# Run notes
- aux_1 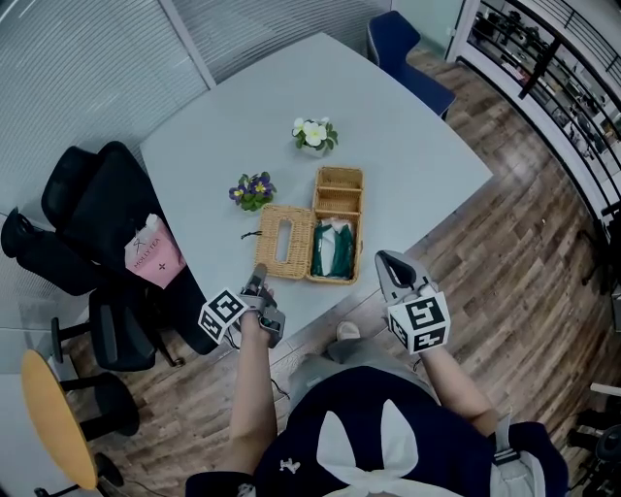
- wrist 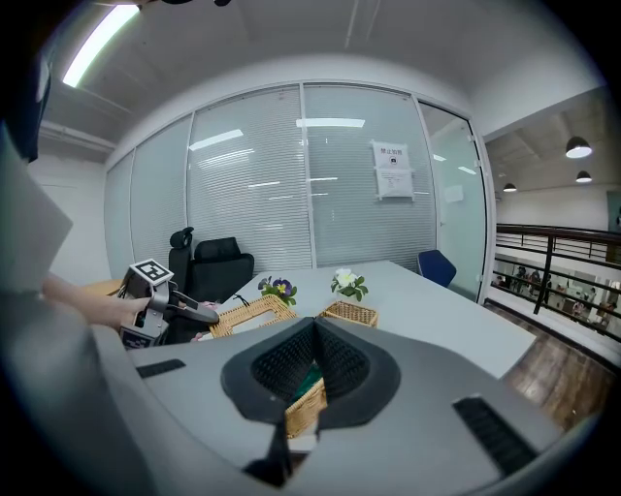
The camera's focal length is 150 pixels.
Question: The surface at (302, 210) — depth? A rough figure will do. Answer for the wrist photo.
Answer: From the look of it, the surface at (302, 210) is 41 inches from the camera.

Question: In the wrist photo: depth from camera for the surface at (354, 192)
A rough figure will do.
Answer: The distance from the camera to the surface at (354, 192) is 41 inches.

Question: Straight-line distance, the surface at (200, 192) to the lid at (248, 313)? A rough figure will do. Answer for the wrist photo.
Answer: The straight-line distance between the surface at (200, 192) and the lid at (248, 313) is 49 inches.

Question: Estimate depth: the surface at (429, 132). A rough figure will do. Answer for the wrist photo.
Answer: Looking through the camera, the surface at (429, 132) is about 40 inches away.

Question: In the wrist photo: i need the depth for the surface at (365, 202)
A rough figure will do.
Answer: The range from the camera to the surface at (365, 202) is 41 inches.

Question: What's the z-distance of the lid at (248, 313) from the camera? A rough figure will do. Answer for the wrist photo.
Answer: Measured from the camera, the lid at (248, 313) is 12 inches away.

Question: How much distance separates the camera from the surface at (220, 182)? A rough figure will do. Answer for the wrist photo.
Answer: The distance between the lens and the surface at (220, 182) is 40 inches.

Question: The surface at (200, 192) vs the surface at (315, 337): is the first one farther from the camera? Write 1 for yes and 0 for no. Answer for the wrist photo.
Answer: 1

